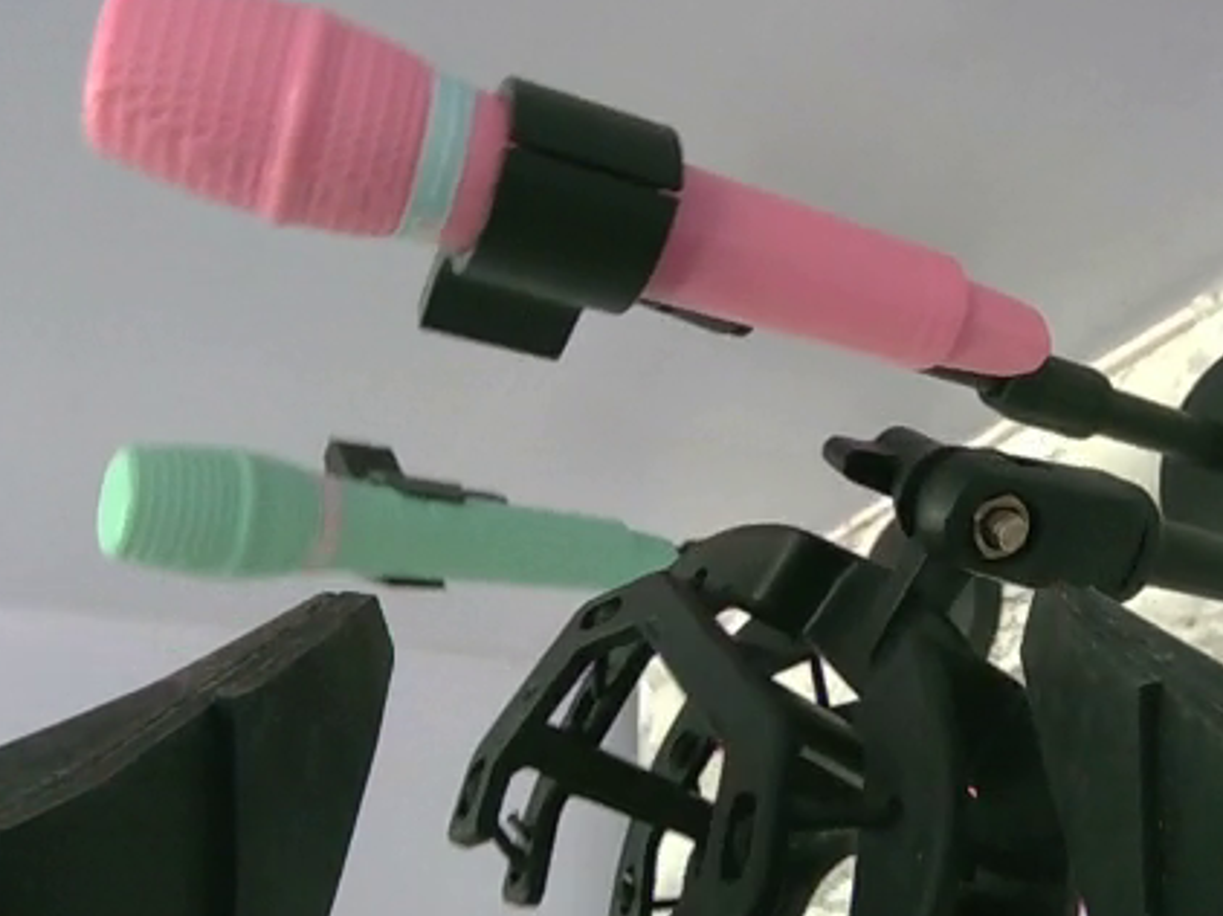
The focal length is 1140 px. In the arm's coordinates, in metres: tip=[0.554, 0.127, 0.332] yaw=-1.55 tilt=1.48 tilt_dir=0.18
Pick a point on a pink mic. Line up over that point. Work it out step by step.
Pink mic: at (557, 201)
Going straight down, the gripper lands at: (913, 659)
Gap right in the image ≈ -0.051 m
Gap up in the image ≈ 0.110 m
Image right, in the arm's axes = (cos(yaw), sin(yaw)) = (cos(-1.55), sin(-1.55)) = (0.021, -1.000)
Image up, in the arm's axes = (-sin(yaw), cos(yaw)) = (1.000, 0.021)
Move = gap right × image right + gap up × image up = -0.051 × (0.021, -1.000) + 0.110 × (1.000, 0.021) = (0.109, 0.053) m
New position = tip + move = (0.554, 0.127) + (0.109, 0.053) = (0.663, 0.180) m
Length of the move = √(0.109² + 0.053²) = 0.121 m
Lined up to begin with (within 0.02 m)? 0.121 ≥ 0.02, so no
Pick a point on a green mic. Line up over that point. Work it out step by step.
Green mic: at (204, 511)
Going straight down, the gripper lands at: (913, 659)
Gap right in the image ≈ -0.241 m
Gap up in the image ≈ 0.112 m
Image right, in the arm's axes = (cos(yaw), sin(yaw)) = (cos(-1.55), sin(-1.55)) = (0.021, -1.000)
Image up, in the arm's axes = (-sin(yaw), cos(yaw)) = (1.000, 0.021)
Move = gap right × image right + gap up × image up = -0.241 × (0.021, -1.000) + 0.112 × (1.000, 0.021) = (0.107, 0.243) m
New position = tip + move = (0.554, 0.127) + (0.107, 0.243) = (0.661, 0.370) m
Length of the move = √(0.107² + 0.243²) = 0.266 m
Lined up to begin with (within 0.02 m)? 0.266 ≥ 0.02, so no
